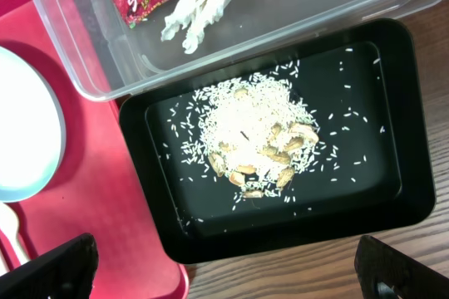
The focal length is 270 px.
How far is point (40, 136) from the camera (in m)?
0.318
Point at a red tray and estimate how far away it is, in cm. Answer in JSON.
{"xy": [91, 202], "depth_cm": 33.1}
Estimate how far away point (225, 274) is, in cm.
32.7
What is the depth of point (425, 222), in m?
0.281
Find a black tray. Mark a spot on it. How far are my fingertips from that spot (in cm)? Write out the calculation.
Where the fingertips would meet: pixel (225, 247), depth ≈ 9.5 cm
Black tray: pixel (343, 208), depth ≈ 28.9 cm
Forward = object depth - fingertip depth = 28.9 - 9.5 = 19.4 cm
Right of the fingertips ≈ 12.7 cm
Down from the fingertips ≈ 2.9 cm
Distance = √(forward² + right² + down²) = √(19.4² + 12.7² + 2.9²) = 23.4 cm
